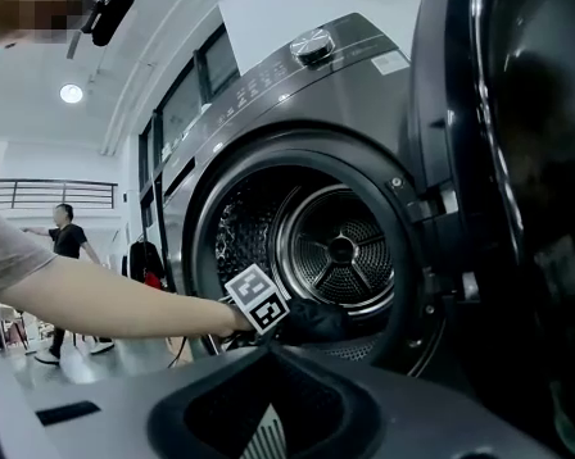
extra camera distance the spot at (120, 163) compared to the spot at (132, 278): 179 centimetres
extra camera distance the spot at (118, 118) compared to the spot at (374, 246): 270 centimetres
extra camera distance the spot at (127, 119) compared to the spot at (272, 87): 324 centimetres
